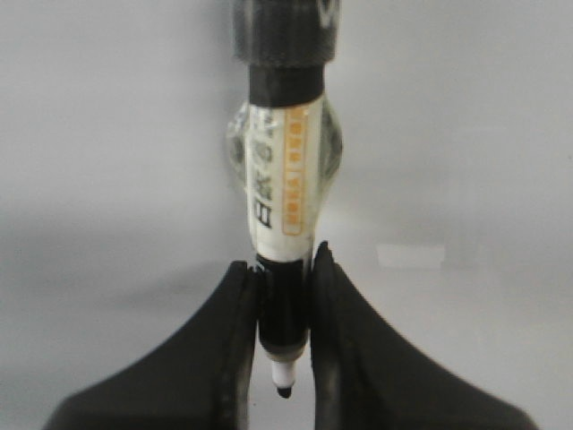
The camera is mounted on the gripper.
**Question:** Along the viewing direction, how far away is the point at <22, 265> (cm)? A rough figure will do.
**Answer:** roughly 17 cm

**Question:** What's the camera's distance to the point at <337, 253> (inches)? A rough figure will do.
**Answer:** roughly 6 in

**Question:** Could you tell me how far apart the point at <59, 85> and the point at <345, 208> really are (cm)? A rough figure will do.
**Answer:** roughly 10 cm

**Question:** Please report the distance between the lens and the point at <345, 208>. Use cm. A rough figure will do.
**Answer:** roughly 15 cm

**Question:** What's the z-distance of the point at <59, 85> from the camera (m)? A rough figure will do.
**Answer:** roughly 0.14 m

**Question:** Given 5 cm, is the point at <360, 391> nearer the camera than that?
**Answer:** no

